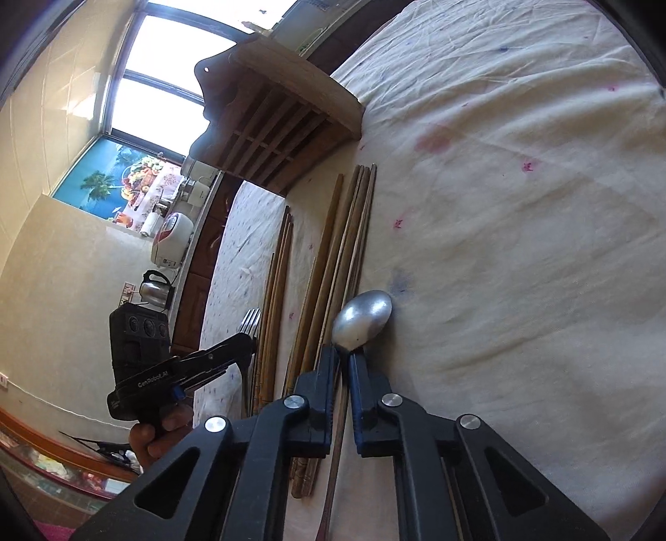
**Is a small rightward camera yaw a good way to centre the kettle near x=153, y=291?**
No.

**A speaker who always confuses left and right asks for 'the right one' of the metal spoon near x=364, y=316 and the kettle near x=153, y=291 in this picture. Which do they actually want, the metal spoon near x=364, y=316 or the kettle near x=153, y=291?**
The kettle.

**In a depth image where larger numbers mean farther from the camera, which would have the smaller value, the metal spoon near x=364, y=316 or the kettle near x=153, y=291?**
The metal spoon.

